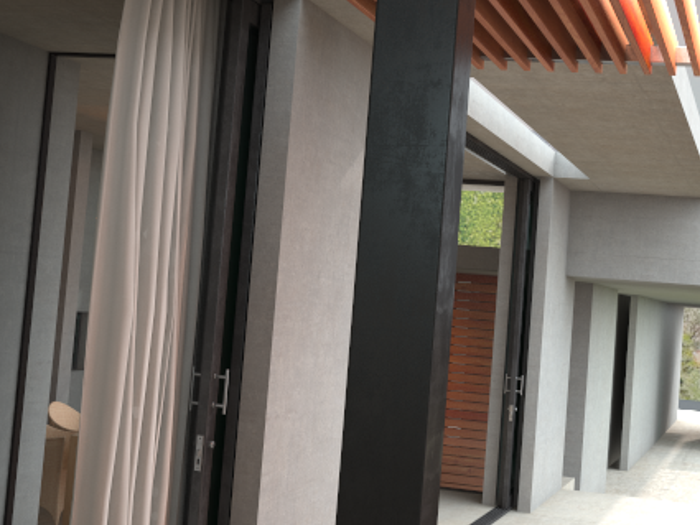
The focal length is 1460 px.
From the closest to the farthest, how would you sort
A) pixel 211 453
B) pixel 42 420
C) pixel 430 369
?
pixel 430 369 → pixel 211 453 → pixel 42 420

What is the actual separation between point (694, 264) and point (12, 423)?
8790 mm

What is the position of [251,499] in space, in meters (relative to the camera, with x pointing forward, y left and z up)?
(6.37, 0.43, -1.02)

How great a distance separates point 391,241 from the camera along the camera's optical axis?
6.91ft

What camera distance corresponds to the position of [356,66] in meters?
7.35

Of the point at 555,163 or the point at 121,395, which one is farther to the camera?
the point at 555,163

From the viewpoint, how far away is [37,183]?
8.67 meters

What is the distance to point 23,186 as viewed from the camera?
852 cm

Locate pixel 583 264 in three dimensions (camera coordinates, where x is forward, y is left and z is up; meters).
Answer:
(15.65, -2.50, -0.01)

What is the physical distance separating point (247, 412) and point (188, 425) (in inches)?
11.2

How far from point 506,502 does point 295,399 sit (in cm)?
781

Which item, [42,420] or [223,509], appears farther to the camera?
[42,420]

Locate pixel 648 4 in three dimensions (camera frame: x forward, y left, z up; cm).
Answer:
(518, -107, 93)

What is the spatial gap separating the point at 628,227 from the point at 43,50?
846cm

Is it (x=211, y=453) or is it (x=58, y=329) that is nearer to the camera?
(x=211, y=453)

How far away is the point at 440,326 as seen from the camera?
6.97 feet

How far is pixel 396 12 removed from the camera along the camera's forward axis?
83.4 inches

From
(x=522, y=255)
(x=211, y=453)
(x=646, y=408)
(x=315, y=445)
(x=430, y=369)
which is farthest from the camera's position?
(x=646, y=408)

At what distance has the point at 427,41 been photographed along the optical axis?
2.10 metres

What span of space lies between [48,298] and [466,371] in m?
10.6

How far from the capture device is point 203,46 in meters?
6.38

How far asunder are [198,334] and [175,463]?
57cm

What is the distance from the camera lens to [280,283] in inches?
253
